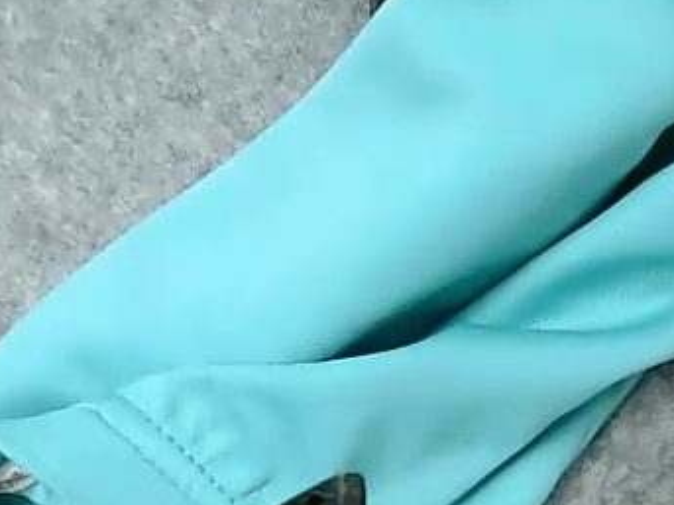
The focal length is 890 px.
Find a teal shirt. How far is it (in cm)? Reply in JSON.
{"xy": [482, 189], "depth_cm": 16.9}
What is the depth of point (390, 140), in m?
0.177
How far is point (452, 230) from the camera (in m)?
0.173
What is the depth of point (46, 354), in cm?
20.6
